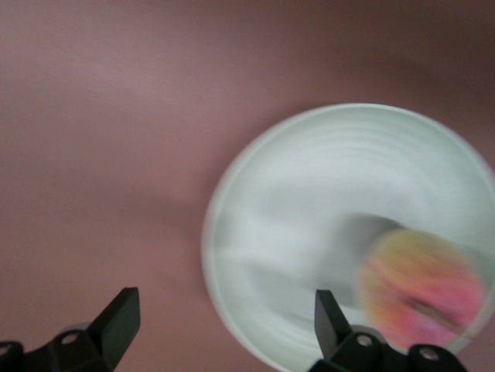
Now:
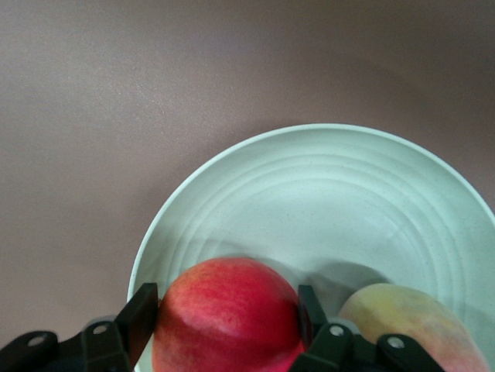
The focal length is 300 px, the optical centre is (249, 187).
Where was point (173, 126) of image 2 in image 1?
[230, 113]
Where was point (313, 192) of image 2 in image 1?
[342, 158]
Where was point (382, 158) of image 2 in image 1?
[397, 128]
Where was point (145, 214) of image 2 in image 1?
[211, 183]
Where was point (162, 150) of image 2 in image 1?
[222, 132]
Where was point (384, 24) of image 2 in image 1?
[396, 18]
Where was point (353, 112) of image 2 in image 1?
[373, 93]
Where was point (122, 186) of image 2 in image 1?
[193, 162]
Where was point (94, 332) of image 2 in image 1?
on the gripper
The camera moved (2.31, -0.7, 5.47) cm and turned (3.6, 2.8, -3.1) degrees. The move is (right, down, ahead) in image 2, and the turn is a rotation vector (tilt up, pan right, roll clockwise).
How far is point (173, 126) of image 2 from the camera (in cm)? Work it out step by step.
Match in image 1: (230, 113)
Lens distortion: small
Corrected for the turn = (230, 113) rotated by (-3.6, -2.8, 3.1) degrees = (219, 131)
Parallax in x = 219 - 173 = 46 px
Pixels from centre = 219 - 249 = -30 px
Depth = (focal length * move right - pixels from centre * move ahead) / parallax = (300 * 2.31 - (-30) * 5.47) / 46 = (693 - (-164.1)) / 46 = 857.1 / 46 = 18.6 cm
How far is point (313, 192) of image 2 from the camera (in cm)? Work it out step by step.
Match in image 1: (342, 158)
Lens distortion: small
Corrected for the turn = (342, 158) rotated by (-3.6, -2.8, 3.1) degrees = (327, 182)
Parallax in x = 327 - 313 = 14 px
Pixels from centre = 327 - 249 = 78 px
Depth = (focal length * move right - pixels from centre * move ahead) / parallax = (300 * 2.31 - 78 * 5.47) / 14 = (693 - 426.66) / 14 = 266.34 / 14 = 19.0 cm
